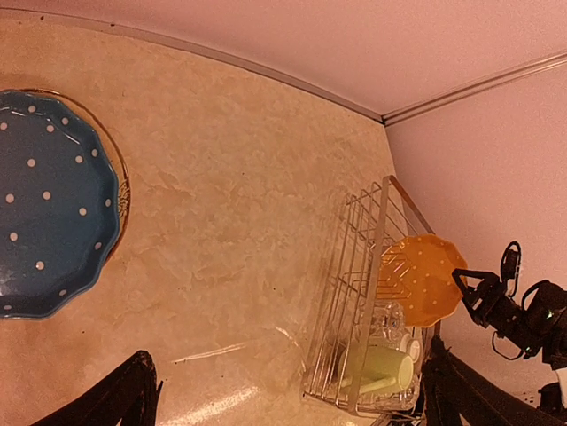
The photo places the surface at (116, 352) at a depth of 0.26 meters.
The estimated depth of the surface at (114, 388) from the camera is 0.07 meters.
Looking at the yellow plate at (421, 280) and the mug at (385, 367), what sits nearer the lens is the mug.
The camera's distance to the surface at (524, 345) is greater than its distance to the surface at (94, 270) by 0.14 meters.
